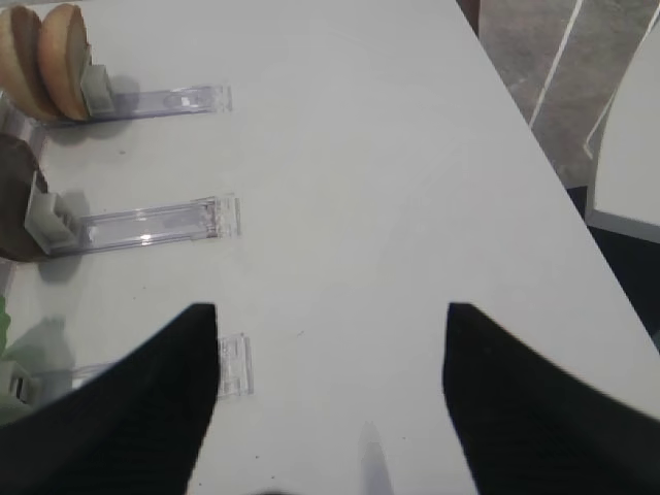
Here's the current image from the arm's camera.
- From the camera's point of view, which is nearer: the spot at 359,37 or the spot at 287,171?
- The spot at 287,171.
- How far is the spot at 162,209 from me, looking through this camera? A rough figure will do.
- 37 centimeters.
- I want to know how far the spot at 359,37 is from the spot at 613,453. A rough figure will do.
- 50 centimeters.
- Find the depth of the spot at 613,453. A rough figure will do.
- 6 centimeters.
- Could you estimate how far the spot at 447,457 is from the camera? A rough figure will do.
- 27 centimeters.
